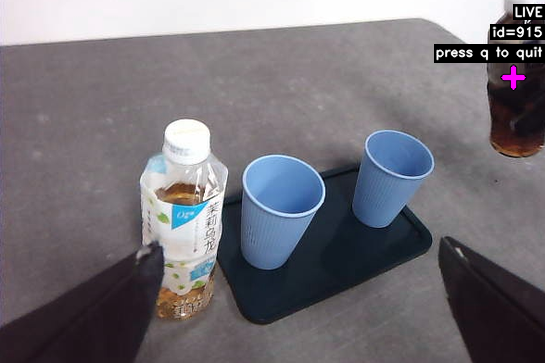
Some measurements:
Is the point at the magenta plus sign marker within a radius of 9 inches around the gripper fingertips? no
